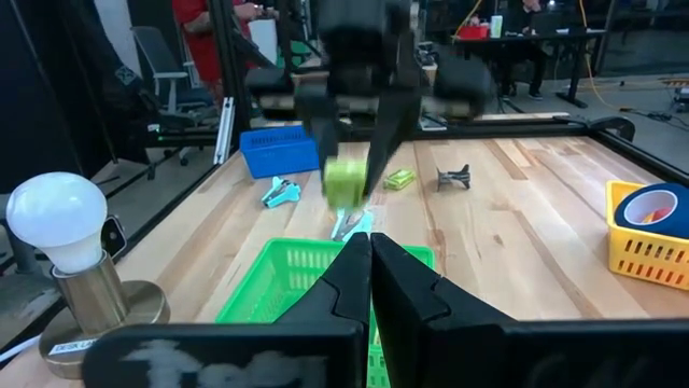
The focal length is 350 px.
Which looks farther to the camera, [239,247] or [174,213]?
[174,213]

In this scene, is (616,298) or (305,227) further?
(305,227)

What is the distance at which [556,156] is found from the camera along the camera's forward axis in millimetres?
619

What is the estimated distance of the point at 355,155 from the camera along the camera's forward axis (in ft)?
2.304

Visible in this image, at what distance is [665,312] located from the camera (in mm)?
304

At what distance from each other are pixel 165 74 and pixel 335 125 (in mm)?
3220

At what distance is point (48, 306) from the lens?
34.8cm

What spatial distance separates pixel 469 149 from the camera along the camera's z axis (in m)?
0.676

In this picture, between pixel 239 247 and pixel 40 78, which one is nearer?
pixel 239 247

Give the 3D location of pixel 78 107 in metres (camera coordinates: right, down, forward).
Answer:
(-1.981, -0.652, 2.569)

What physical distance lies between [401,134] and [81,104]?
10.339ft

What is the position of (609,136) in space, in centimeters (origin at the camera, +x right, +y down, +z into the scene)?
(50.5, -11.1, 65.7)

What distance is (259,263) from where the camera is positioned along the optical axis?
31.3 centimetres

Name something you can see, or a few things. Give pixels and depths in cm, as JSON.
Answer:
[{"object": "dark remover", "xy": [455, 176], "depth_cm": 53.5}]

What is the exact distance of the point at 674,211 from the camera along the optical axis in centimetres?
31.5

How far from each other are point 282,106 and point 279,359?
297mm

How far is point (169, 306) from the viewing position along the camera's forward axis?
345mm

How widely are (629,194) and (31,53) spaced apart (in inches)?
119.45
